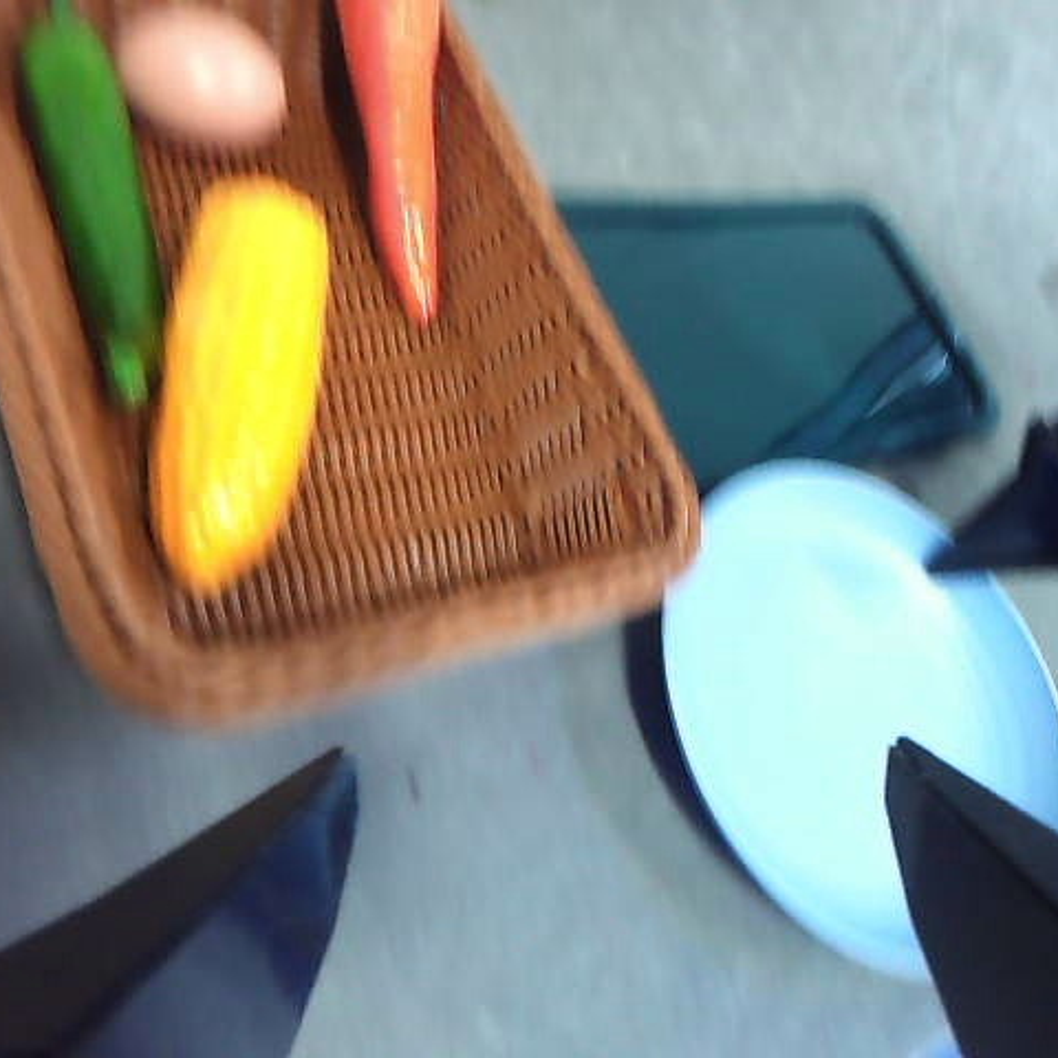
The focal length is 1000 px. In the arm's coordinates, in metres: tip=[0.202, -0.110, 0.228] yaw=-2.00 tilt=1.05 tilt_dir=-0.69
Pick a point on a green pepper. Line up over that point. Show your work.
Green pepper: at (91, 186)
Where the gripper would land: (326, 1053)
Gap right in the picture ≈ -0.129 m
Gap up in the picture ≈ 0.240 m
Picture right, in the arm's axes = (cos(yaw), sin(yaw)) = (cos(-2.00), sin(-2.00)) = (-0.416, -0.909)
Picture up, in the arm's axes = (-sin(yaw), cos(yaw)) = (0.909, -0.416)
Move = gap right · picture right + gap up · picture up = -0.129 · (-0.416, -0.909) + 0.240 · (0.909, -0.416) = (0.272, 0.017) m
Target = tip + move = (0.202, -0.110) + (0.272, 0.017) = (0.474, -0.093) m
Distance to move = √(0.272² + 0.017²) = 0.273 m
Lined up to begin with (within 0.02 m)? 0.273 ≥ 0.02, so no
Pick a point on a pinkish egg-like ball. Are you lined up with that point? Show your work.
Pinkish egg-like ball: at (201, 73)
Where the gripper would land: (326, 1053)
Gap right in the picture ≈ -0.109 m
Gap up in the picture ≈ 0.300 m
Picture right, in the arm's axes = (cos(yaw), sin(yaw)) = (cos(-2.00), sin(-2.00)) = (-0.416, -0.909)
Picture up, in the arm's axes = (-sin(yaw), cos(yaw)) = (0.909, -0.416)
Move = gap right · picture right + gap up · picture up = -0.109 · (-0.416, -0.909) + 0.300 · (0.909, -0.416) = (0.318, -0.026) m
Target = tip + move = (0.202, -0.110) + (0.318, -0.026) = (0.520, -0.136) m
Distance to move = √(0.318² + (-0.026)²) = 0.319 m
Lined up (within 0.02 m)? 0.319 ≥ 0.02, so no
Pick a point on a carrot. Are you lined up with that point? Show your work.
Carrot: at (400, 133)
Where the gripper would land: (326, 1053)
Gap right in the picture ≈ -0.038 m (measured parallel to the ground, though from here the point appears right of the landing spot)
Gap up in the picture ≈ 0.304 m
Picture right, in the arm's axes = (cos(yaw), sin(yaw)) = (cos(-2.00), sin(-2.00)) = (-0.416, -0.909)
Picture up, in the arm's axes = (-sin(yaw), cos(yaw)) = (0.909, -0.416)
Move = gap right · picture right + gap up · picture up = -0.038 · (-0.416, -0.909) + 0.304 · (0.909, -0.416) = (0.292, -0.092) m
Target = tip + move = (0.202, -0.110) + (0.292, -0.092) = (0.494, -0.202) m
Distance to move = √(0.292² + (-0.092)²) = 0.306 m
Lined up (within 0.02 m)? 0.306 ≥ 0.02, so no
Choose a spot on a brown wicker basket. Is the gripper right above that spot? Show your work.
Brown wicker basket: at (501, 508)
Where the gripper would land: (326, 1053)
Gap right in the picture ≈ 0.029 m
Gap up in the picture ≈ 0.184 m
Picture right, in the arm's axes = (cos(yaw), sin(yaw)) = (cos(-2.00), sin(-2.00)) = (-0.416, -0.909)
Picture up, in the arm's axes = (-sin(yaw), cos(yaw)) = (0.909, -0.416)
Move = gap right · picture right + gap up · picture up = 0.029 · (-0.416, -0.909) + 0.184 · (0.909, -0.416) = (0.155, -0.103) m
Target = tip + move = (0.202, -0.110) + (0.155, -0.103) = (0.357, -0.213) m
Distance to move = √(0.155² + (-0.103)²) = 0.186 m
Lined up (within 0.02 m)? 0.186 ≥ 0.02, so no
